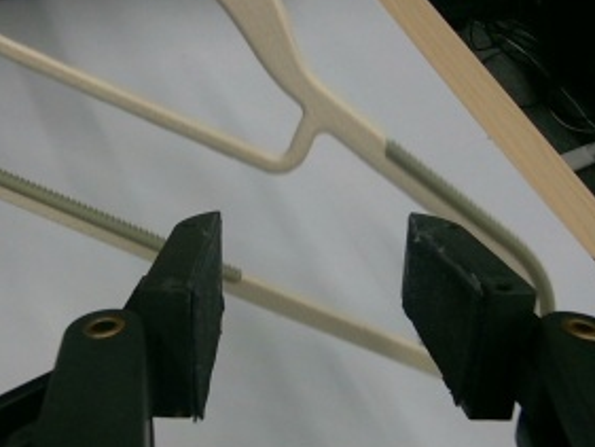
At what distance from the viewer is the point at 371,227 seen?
1.056 feet

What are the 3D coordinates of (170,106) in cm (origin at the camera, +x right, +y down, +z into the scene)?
(-8.8, -8.0, 31.2)

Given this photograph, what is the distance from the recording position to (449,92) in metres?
0.425

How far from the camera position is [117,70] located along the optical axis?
1.025 ft

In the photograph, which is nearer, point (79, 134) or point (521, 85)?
point (79, 134)

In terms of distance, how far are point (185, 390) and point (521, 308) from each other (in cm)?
5.5

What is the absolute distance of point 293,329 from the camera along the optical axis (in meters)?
0.268

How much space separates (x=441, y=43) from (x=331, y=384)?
389 millimetres

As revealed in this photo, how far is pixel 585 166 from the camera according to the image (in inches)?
58.68

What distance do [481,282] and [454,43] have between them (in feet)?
1.616

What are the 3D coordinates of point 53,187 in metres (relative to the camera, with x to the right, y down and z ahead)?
(-0.142, -0.021, 0.259)

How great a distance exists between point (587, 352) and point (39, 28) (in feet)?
1.182

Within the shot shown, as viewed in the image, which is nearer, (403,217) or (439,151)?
(403,217)

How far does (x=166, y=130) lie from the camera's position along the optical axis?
29.2 cm

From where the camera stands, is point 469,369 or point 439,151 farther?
point 439,151

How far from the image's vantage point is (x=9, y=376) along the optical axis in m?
0.210

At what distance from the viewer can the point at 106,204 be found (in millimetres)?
265

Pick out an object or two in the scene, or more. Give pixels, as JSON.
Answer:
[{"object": "hanger", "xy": [272, 30]}]
